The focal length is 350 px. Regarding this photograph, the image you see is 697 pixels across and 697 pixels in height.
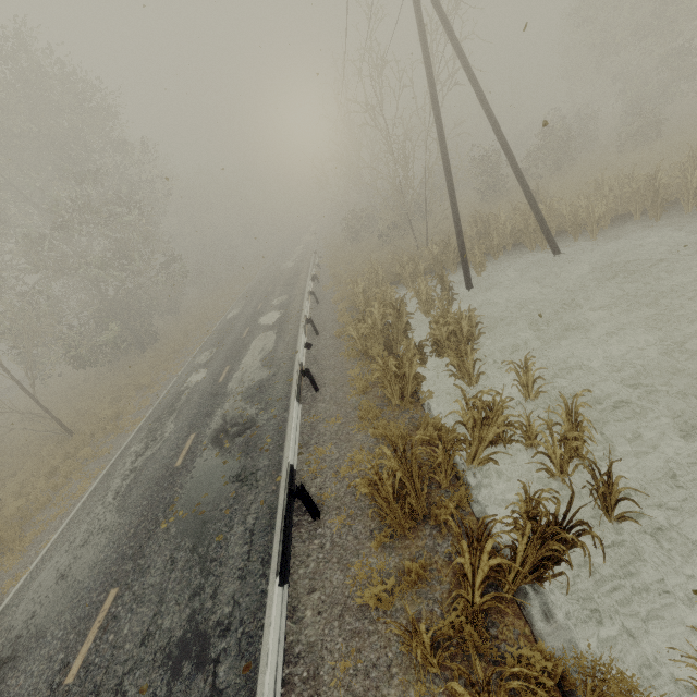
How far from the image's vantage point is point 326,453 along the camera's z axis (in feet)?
28.8

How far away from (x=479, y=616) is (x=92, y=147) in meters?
27.6

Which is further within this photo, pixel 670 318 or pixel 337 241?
pixel 337 241

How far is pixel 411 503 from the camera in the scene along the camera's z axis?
5.97m

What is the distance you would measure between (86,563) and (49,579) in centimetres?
103

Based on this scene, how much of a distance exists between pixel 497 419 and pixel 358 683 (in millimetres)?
4769

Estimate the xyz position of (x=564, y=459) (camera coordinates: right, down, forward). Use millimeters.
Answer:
(3698, 1891, 5961)

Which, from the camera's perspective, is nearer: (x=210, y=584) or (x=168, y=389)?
(x=210, y=584)

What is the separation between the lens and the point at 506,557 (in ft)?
17.1

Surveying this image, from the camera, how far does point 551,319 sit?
10914 mm

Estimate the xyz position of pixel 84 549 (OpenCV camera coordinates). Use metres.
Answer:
(-6.63, 5.04, 8.75)

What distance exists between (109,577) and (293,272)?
88.3 ft

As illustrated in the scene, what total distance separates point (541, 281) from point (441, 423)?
8.43m

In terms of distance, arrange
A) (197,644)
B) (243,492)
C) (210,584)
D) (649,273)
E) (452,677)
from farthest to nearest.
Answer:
1. (649,273)
2. (243,492)
3. (210,584)
4. (197,644)
5. (452,677)

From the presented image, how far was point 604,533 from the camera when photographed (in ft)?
18.0

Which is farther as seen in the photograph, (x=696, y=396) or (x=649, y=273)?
(x=649, y=273)

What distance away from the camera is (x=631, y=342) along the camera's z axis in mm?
8797

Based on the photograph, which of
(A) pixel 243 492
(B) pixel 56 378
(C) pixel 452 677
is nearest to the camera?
(C) pixel 452 677

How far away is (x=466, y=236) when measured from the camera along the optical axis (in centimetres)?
1767

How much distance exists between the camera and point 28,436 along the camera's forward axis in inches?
743

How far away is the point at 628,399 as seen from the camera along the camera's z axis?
7.42 meters
